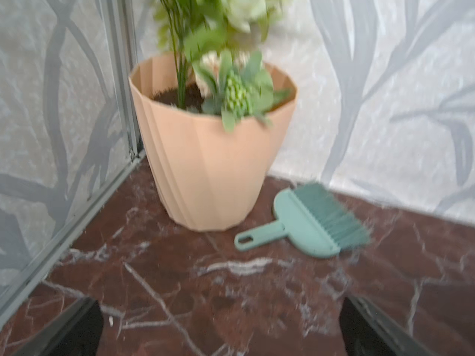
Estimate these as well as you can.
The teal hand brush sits 38 cm from the camera.
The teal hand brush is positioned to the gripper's right.
